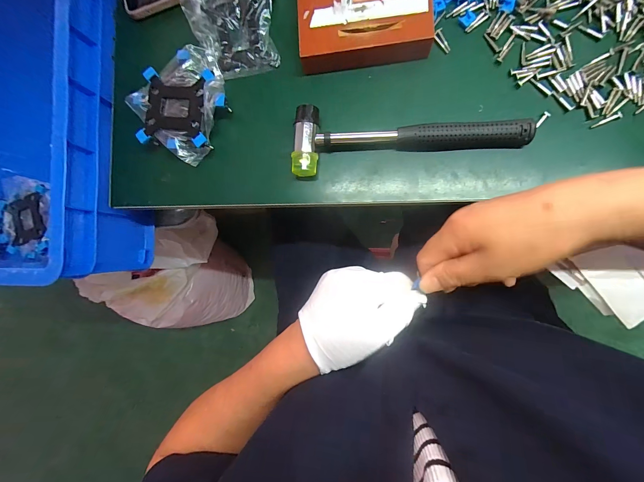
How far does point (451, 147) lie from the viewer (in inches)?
11.39

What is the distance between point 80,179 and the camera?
334 mm

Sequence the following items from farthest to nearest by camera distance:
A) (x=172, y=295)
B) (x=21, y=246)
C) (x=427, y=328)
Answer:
1. (x=172, y=295)
2. (x=21, y=246)
3. (x=427, y=328)

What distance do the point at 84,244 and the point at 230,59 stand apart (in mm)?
287

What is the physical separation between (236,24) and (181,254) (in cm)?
56.0

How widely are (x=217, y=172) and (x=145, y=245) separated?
0.562 feet

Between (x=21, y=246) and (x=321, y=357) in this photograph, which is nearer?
(x=321, y=357)

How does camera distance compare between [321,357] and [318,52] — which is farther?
[318,52]

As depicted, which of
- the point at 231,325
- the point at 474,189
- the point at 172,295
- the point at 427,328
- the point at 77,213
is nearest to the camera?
the point at 427,328

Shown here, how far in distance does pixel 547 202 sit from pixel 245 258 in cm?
102.3

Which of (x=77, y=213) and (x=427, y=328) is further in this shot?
(x=77, y=213)

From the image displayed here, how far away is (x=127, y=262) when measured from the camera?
1.317 feet

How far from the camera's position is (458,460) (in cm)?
14.6

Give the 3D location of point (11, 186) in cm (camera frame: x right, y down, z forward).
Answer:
(-53.0, -9.3, 47.8)

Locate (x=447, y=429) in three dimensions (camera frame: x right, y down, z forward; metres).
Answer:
(0.073, 0.111, 0.164)

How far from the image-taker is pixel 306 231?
51.2 cm

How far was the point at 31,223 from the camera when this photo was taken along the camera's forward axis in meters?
0.449

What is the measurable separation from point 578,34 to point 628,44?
45 millimetres

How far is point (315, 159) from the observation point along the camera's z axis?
12.24 inches

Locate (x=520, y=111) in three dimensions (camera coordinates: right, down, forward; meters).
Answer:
(0.206, -0.135, 0.290)

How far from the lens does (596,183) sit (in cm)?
18.1

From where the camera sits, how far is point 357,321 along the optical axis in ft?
0.821

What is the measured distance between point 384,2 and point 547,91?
0.626 ft
